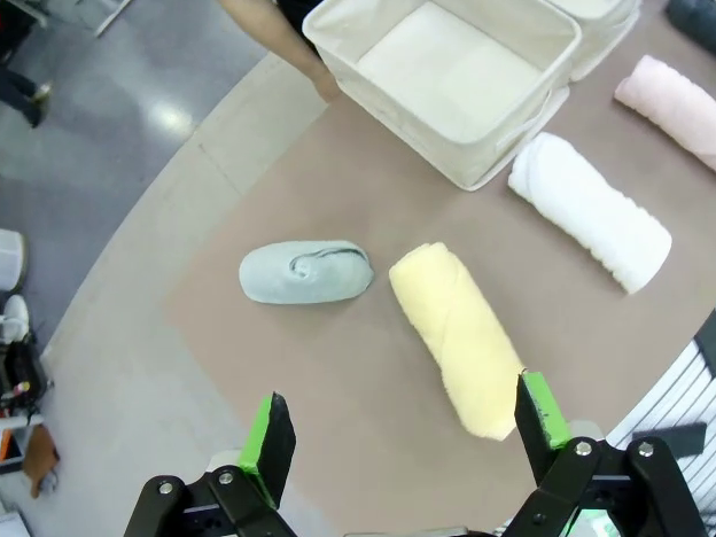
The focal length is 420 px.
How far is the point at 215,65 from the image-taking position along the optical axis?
180.2cm

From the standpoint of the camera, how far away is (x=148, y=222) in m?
1.77

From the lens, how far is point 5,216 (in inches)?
91.17

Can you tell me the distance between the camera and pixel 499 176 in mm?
508

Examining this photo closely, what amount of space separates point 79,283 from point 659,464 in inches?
95.85

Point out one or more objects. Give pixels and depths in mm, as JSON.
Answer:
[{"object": "rolled towel", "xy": [305, 272], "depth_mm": 353}]

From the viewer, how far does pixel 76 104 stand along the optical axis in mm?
2169

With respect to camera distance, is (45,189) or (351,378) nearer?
(351,378)

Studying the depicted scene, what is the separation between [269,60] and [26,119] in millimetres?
2148

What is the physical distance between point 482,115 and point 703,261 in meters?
0.36

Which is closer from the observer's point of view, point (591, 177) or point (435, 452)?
point (591, 177)

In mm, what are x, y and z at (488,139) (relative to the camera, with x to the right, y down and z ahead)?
(132, -131, 395)

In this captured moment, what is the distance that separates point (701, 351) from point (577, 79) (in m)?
0.48

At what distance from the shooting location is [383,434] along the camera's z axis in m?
0.52

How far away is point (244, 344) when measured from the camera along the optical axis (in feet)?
1.92

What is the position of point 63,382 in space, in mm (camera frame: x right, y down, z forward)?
(-1657, 635, 1868)

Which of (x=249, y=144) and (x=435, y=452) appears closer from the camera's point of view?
(x=435, y=452)

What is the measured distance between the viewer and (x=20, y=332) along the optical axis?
198.1cm
